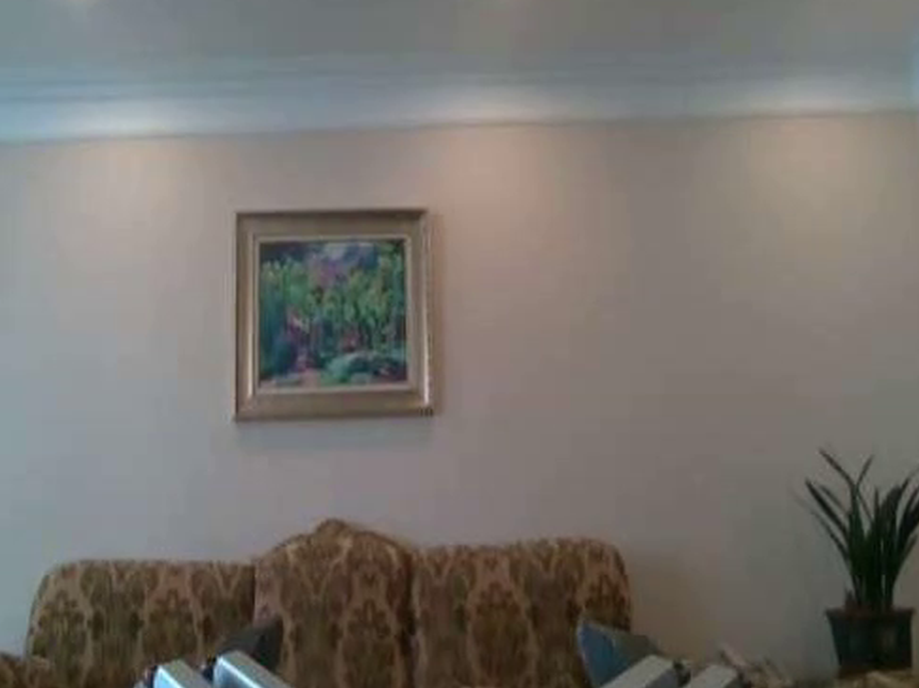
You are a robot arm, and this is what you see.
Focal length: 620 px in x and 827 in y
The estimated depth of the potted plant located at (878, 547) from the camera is 214.7 cm.
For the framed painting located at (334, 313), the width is 78.3 cm.
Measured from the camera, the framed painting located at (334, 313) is 247.0 cm away.
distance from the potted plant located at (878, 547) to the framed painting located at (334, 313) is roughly 208.1 cm
